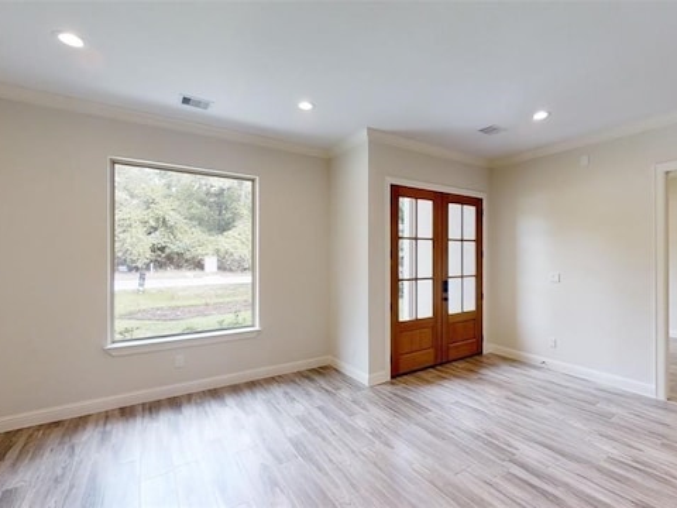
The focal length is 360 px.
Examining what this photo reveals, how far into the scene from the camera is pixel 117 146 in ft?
11.9

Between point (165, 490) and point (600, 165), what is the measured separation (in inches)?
194

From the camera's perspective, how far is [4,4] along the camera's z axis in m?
2.19

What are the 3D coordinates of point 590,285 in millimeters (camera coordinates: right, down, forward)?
(2935, 369, 3902)

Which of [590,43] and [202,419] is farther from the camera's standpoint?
[202,419]

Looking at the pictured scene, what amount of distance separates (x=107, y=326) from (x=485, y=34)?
394 centimetres

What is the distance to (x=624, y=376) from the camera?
3.54 m

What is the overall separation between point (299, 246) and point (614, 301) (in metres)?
3.67

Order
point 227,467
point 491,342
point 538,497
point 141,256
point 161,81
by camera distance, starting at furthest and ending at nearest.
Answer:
point 491,342 > point 141,256 > point 161,81 > point 227,467 > point 538,497

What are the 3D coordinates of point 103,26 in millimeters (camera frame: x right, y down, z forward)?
(-1393, -1370, 2320)

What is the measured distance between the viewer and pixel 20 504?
7.54ft

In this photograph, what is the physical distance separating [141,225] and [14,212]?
902 mm

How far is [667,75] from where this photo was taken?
2516 millimetres

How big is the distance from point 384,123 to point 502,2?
6.26ft

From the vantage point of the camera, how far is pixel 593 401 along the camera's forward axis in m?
3.28

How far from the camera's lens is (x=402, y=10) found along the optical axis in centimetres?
201

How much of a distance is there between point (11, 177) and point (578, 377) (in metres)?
5.90

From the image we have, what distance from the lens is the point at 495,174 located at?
503cm

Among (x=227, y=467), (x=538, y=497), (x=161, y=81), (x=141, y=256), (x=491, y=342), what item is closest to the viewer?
(x=538, y=497)

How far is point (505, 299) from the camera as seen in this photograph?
4.89 meters

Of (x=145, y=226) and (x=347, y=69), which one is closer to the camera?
(x=347, y=69)

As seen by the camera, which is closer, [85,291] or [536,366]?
[85,291]

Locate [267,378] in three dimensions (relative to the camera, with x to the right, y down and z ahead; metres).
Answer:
(-0.80, 1.45, 4.29)
